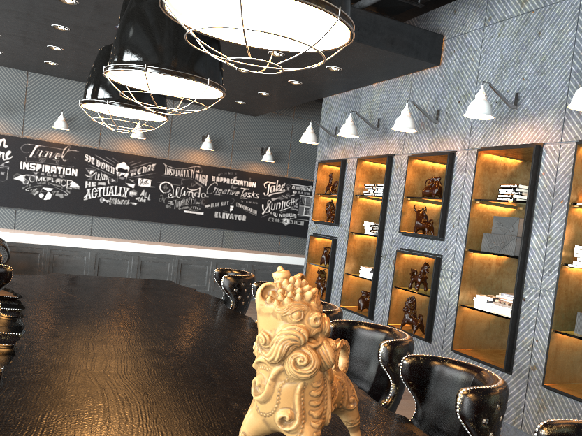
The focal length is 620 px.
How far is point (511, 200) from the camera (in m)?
5.247
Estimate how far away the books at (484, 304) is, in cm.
542.3
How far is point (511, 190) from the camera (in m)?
5.270
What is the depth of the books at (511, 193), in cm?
523.8
